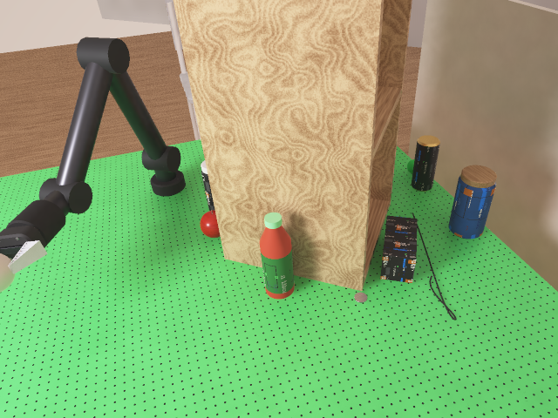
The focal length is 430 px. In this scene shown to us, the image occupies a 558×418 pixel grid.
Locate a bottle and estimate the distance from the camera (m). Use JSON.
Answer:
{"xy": [276, 258], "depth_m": 0.765}

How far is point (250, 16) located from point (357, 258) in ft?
1.440

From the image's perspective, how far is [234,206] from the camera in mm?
826

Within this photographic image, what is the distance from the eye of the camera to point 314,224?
2.541 feet

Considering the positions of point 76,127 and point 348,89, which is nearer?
point 348,89

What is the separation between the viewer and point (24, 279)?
3.032 feet

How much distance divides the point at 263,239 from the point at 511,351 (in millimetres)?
453

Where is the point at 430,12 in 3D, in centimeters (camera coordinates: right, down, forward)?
(47.5, -61.6, 134.1)

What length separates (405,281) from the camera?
0.836 meters

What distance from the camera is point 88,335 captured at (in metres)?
0.795

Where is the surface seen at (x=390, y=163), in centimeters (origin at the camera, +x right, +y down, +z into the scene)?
(25.0, -10.3, 96.3)

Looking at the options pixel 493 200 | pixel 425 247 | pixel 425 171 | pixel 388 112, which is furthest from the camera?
pixel 493 200

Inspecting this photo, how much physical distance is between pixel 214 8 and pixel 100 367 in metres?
0.600

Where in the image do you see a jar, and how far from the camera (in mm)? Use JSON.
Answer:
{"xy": [472, 201], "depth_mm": 860}

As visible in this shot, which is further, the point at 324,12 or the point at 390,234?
the point at 390,234

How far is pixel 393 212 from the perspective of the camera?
3.328 ft

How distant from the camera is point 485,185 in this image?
0.836m

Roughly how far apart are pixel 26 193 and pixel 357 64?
3.299 feet

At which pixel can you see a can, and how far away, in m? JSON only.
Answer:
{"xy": [425, 163], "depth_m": 1.022}

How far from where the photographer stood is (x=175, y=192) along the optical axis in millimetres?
1133
